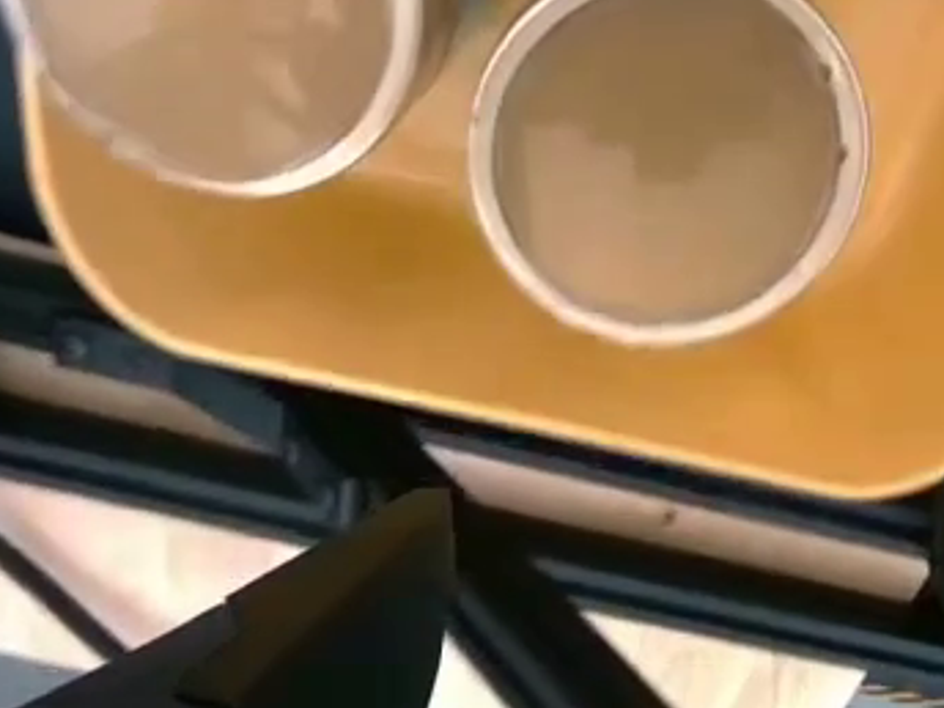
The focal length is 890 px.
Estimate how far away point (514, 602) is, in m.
0.212
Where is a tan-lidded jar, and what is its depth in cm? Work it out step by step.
Position in the image: (670, 122)
Edges: (521, 14), (813, 276)
Size in the image = sqrt((813 - 521)^2 + (276 - 14)^2) = 392 px
Real size ≈ 6.4 cm
Distance = focal length * real size / size in the image = 890 * 6.4 / 392 = 14.5 cm
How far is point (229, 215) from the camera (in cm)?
20.4
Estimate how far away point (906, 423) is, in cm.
20.9
